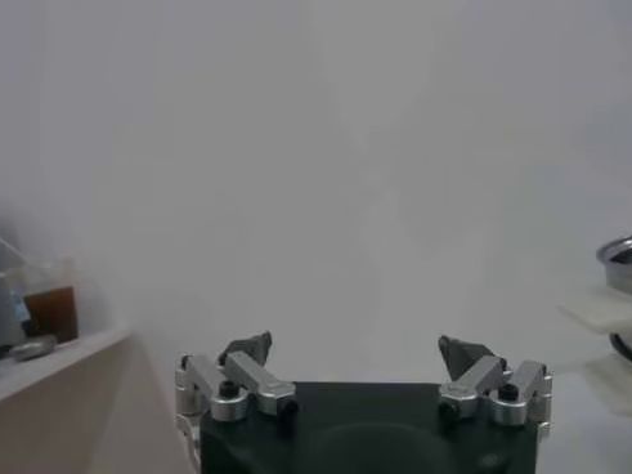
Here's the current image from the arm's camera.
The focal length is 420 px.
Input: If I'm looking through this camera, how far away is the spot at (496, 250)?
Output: Somewhere near 0.621 m.
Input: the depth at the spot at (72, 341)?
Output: It's roughly 0.656 m from the lens.
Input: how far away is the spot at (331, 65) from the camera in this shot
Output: I'd estimate 0.641 m.
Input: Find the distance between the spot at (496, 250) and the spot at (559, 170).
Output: About 0.148 m apart.
